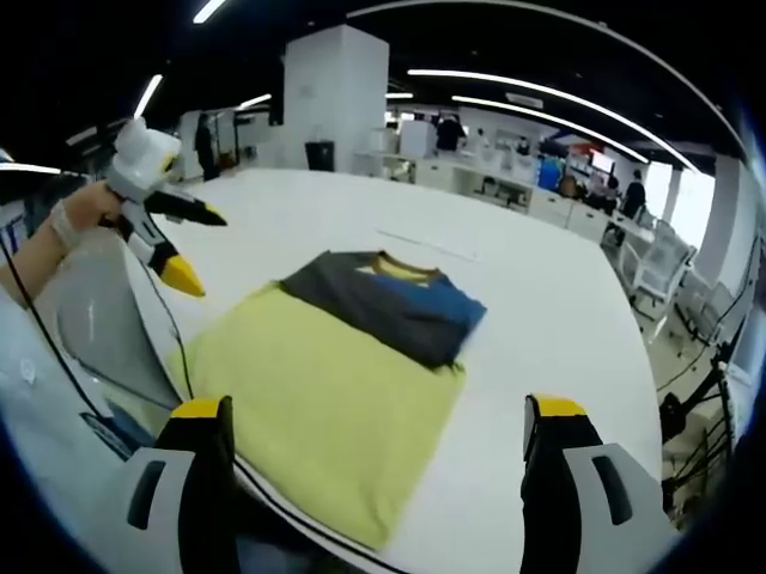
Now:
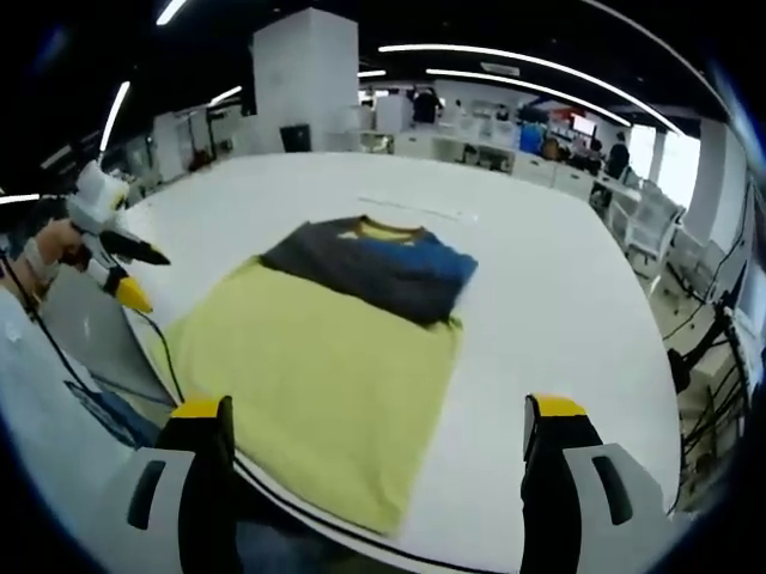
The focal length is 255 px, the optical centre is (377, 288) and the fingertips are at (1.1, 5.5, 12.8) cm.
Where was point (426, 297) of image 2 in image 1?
[435, 340]
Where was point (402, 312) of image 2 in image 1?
[411, 353]
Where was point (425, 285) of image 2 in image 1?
[435, 328]
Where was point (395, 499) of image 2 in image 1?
[387, 518]
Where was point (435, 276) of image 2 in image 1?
[445, 320]
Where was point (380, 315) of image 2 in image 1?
[389, 353]
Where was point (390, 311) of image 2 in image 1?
[400, 351]
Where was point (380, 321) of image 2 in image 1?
[389, 359]
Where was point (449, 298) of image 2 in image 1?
[456, 343]
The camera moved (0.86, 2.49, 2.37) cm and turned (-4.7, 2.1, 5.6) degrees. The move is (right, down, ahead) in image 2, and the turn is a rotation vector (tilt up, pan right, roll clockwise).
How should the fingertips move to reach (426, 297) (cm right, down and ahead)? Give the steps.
Same point in image 1: (435, 340)
Lens distortion: too large to triangulate
Depth ~ 31.8 cm
Right of the camera = (x - centre x) * depth / focal length = (426 - 377) * 31.8 / 255 = 6.1 cm
Down from the camera = (y - centre y) * depth / focal length = (297 - 288) * 31.8 / 255 = 1.1 cm
From the fingertips = (right, down, depth) - fingertips = (6.1, 1.1, 31.8) - (1.1, 5.5, 12.8) = (5.0, -4.4, 19.0) cm
Is that point where the fingertips would close? no
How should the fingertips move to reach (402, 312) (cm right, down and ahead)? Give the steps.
Same point in image 1: (411, 353)
Lens distortion: too large to triangulate
Depth ~ 30.7 cm
Right of the camera = (x - centre x) * depth / focal length = (402 - 377) * 30.7 / 255 = 3.0 cm
Down from the camera = (y - centre y) * depth / focal length = (312 - 288) * 30.7 / 255 = 2.9 cm
From the fingertips = (right, down, depth) - fingertips = (3.0, 2.9, 30.7) - (1.1, 5.5, 12.8) = (1.9, -2.6, 17.9) cm
Is that point where the fingertips would close? no
